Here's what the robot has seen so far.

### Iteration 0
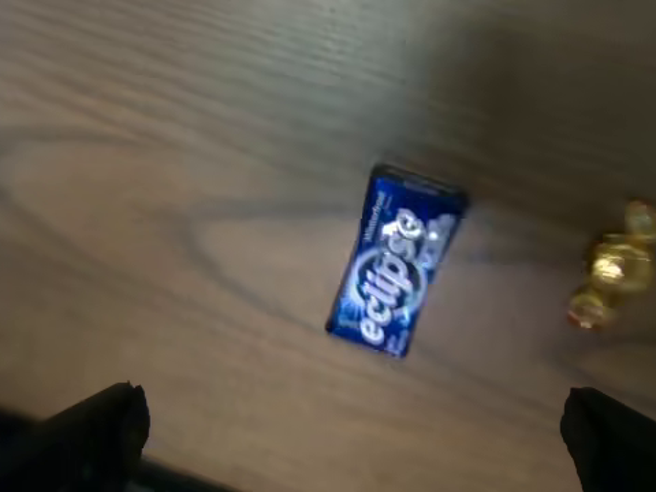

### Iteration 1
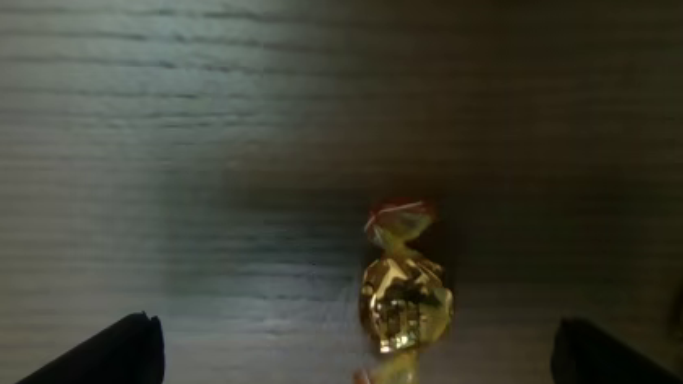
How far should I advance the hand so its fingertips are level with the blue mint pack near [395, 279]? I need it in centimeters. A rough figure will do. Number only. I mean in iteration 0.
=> 9
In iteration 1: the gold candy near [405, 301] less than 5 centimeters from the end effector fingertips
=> Yes.
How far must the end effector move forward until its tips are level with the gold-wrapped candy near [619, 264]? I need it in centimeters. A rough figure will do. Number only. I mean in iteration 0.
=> 8
